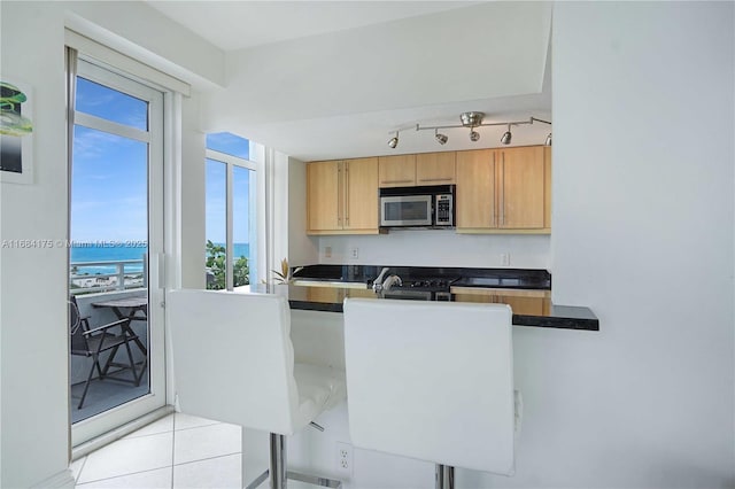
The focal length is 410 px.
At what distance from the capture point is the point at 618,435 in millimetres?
1366

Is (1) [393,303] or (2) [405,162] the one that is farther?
(2) [405,162]

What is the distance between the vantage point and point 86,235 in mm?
2533

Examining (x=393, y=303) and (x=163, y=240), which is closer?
(x=393, y=303)

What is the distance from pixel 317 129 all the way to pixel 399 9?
3.34 ft

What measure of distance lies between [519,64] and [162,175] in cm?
257

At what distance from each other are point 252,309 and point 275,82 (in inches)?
86.9

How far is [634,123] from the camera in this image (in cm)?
134

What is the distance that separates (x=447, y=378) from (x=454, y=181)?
3136 millimetres

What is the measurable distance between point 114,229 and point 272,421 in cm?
205

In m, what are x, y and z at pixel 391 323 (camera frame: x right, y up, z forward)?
(0.07, -0.22, 1.15)

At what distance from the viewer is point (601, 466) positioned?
4.58ft

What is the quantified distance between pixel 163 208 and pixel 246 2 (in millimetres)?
1545

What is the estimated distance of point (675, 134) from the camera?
4.27 feet

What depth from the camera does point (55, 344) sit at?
206 centimetres

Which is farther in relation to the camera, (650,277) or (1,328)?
(1,328)

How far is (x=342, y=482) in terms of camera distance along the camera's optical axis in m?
1.77

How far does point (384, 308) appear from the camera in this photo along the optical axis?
1148 millimetres

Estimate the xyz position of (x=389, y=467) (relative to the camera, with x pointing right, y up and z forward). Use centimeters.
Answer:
(9, -92, 169)

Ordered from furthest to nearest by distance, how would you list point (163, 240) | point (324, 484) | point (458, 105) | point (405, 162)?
point (405, 162), point (163, 240), point (458, 105), point (324, 484)

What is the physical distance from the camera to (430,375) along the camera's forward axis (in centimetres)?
114

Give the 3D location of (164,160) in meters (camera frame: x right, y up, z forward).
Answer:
(-1.52, 0.63, 3.08)

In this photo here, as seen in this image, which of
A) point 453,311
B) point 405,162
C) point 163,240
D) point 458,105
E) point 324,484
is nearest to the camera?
point 453,311
